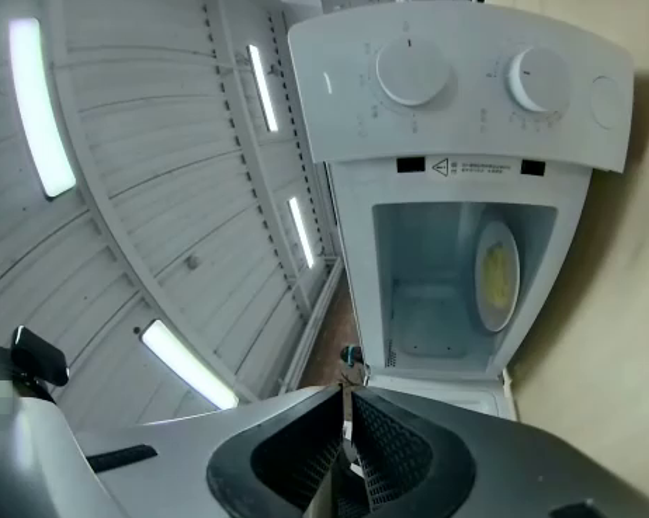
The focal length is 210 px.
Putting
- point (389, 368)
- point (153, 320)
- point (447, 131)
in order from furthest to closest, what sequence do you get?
point (153, 320), point (389, 368), point (447, 131)

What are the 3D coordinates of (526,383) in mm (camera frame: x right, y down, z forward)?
(301, 184, 204)

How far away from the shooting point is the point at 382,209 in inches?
7.91

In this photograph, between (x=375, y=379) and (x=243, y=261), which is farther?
(x=243, y=261)

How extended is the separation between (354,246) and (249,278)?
270.9cm

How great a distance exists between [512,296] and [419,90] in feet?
0.790

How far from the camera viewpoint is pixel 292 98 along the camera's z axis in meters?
3.522

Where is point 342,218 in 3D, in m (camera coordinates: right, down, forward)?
(0.016, -0.038, 0.197)

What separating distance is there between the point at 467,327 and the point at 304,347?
3.178 meters

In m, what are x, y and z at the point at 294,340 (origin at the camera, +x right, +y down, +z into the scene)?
(-0.543, 1.406, 3.523)

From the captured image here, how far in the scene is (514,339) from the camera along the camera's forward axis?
0.210 meters

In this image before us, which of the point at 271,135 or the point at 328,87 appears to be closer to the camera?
the point at 328,87

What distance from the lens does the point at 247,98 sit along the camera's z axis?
255.0 centimetres

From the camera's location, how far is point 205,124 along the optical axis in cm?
204.9

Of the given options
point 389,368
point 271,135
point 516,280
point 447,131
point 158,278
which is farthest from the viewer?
point 271,135

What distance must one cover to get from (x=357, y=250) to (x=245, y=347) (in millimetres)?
2760

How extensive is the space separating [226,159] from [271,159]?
94.1cm

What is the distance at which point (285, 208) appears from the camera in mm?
3525

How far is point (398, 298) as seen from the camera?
459 mm

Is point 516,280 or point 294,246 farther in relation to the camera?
point 294,246

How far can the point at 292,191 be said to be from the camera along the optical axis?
3.738m

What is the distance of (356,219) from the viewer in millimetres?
194

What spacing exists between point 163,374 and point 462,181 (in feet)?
7.390
